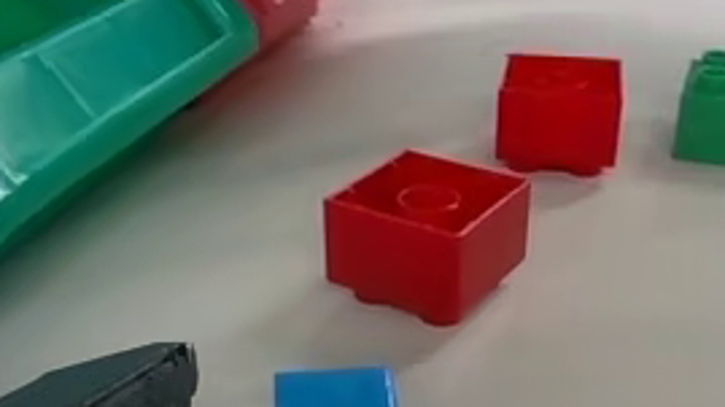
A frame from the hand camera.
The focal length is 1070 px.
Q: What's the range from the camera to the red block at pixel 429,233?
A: 0.208 m.
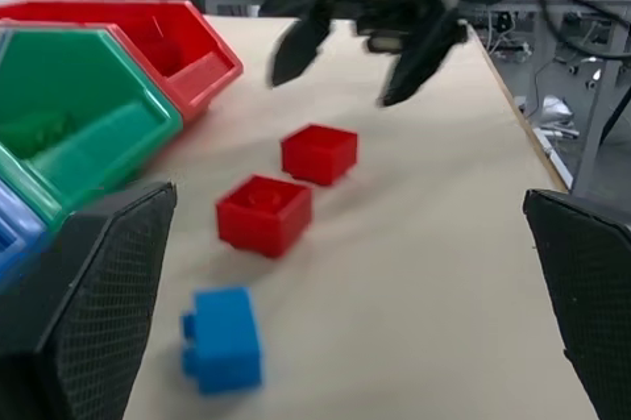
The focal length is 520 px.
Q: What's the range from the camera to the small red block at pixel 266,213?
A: 0.227 m.
